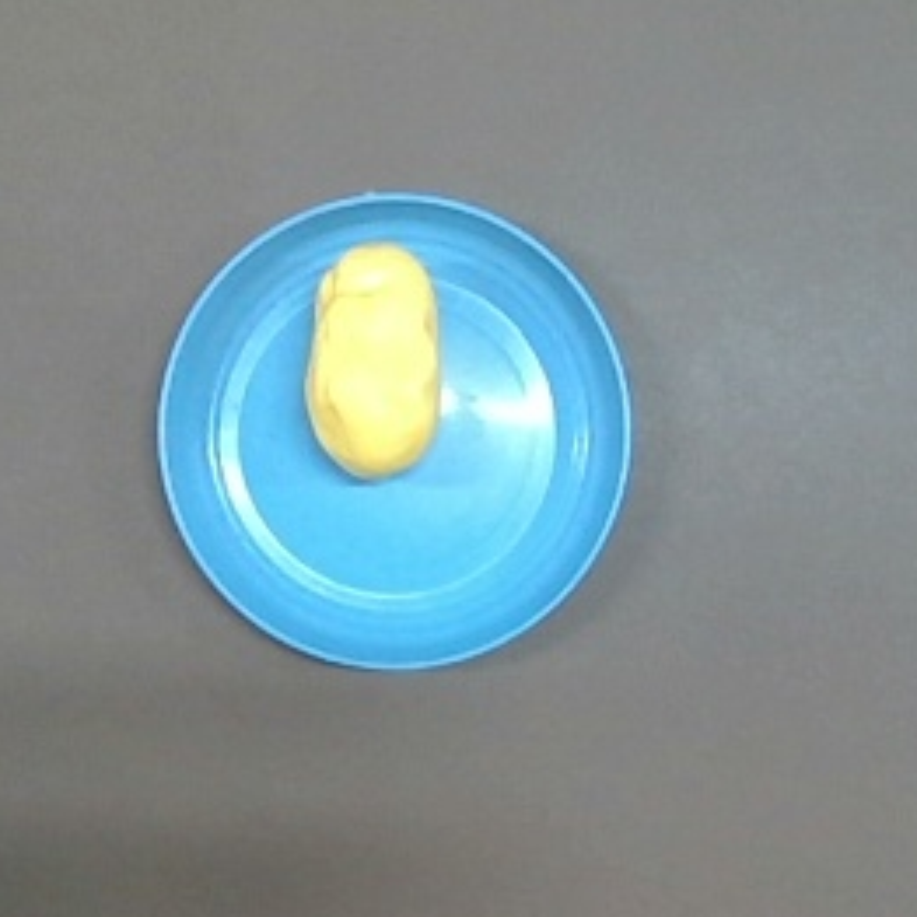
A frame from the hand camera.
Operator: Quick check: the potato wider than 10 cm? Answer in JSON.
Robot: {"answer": false}
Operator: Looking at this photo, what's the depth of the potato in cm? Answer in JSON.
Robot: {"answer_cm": 53.0}
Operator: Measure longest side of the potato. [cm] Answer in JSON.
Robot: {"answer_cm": 9.1}
